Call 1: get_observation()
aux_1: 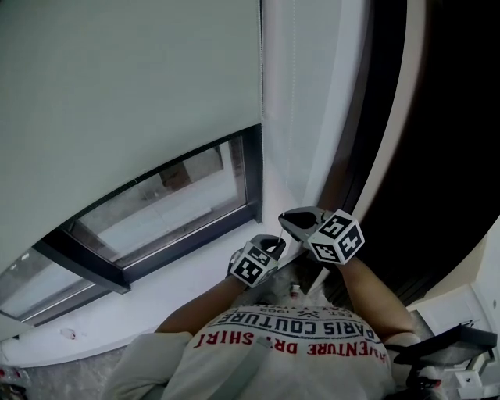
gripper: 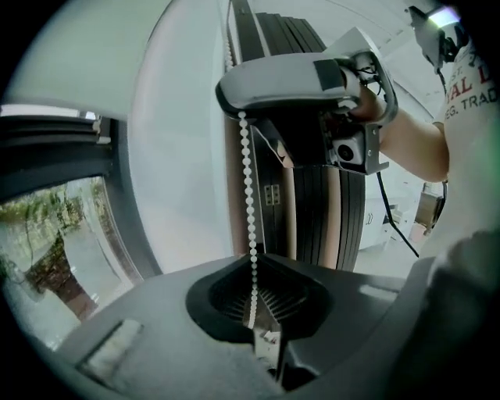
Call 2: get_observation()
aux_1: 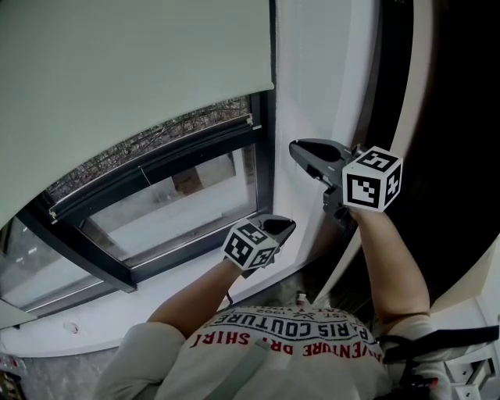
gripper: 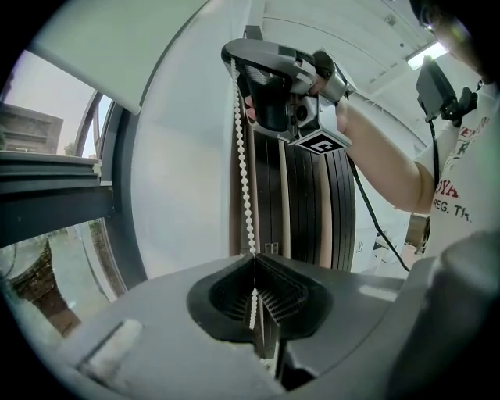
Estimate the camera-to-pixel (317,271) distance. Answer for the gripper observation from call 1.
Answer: 6.4 cm
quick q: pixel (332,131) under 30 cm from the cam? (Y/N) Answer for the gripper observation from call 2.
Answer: Y
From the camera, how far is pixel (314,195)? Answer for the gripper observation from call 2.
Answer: 38.8 cm
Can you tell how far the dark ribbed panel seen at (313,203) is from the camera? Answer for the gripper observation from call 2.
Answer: 39.1 cm
